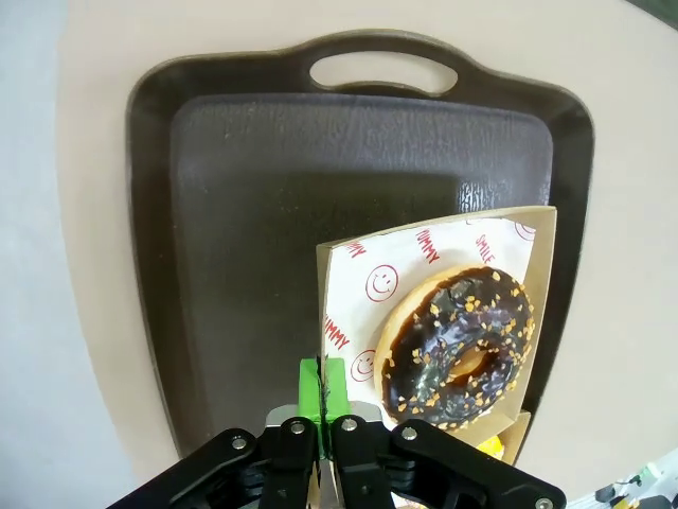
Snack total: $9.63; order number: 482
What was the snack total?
The snack total was $9.63.
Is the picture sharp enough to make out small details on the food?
Yes, it is clear enough to make out the small pieces of topping, though the image is a little soft.
please estimate depth for the paper tray at (350, 319)
[centimeters] Digits only.
15.2
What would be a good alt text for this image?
A robot gripper with green fingertips reaches the edge of a cardboard box holding a chocolate-glazed donut on a dark serving tray.
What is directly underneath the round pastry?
It sits on printed white paper lining a cardboard box.
